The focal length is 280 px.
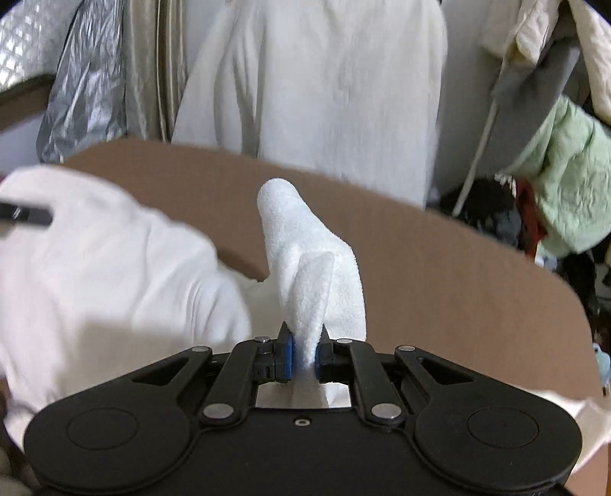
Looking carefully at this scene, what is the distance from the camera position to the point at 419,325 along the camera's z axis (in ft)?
1.097

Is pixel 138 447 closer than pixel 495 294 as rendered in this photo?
Yes

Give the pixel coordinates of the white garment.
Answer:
[302, 244]

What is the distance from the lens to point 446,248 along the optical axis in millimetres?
468

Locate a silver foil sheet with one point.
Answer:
(84,84)

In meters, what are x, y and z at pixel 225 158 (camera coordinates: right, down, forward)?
(-0.187, -0.245, 0.643)

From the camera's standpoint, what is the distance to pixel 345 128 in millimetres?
707

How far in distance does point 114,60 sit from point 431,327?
54.76 inches

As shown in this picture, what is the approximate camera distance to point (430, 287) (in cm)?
38.9

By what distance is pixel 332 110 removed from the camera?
69.3cm

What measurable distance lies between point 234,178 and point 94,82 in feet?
3.063

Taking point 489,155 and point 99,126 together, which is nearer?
point 489,155

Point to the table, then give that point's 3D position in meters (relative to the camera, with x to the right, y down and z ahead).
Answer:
[458,275], at (0.254, 0.025, 0.416)

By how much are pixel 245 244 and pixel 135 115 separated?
1.087 metres

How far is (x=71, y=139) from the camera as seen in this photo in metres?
0.790

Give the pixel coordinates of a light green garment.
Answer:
[569,176]

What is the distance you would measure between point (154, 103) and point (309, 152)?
0.870 m

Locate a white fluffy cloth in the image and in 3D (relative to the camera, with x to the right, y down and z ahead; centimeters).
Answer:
(325, 84), at (6.1, -47.1, 66.3)

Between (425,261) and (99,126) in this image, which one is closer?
(425,261)

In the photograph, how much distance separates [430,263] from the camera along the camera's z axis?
1.409ft

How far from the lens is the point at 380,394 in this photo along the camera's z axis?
6.3 cm

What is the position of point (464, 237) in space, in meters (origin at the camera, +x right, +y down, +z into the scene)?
(0.320, -0.044, 0.501)
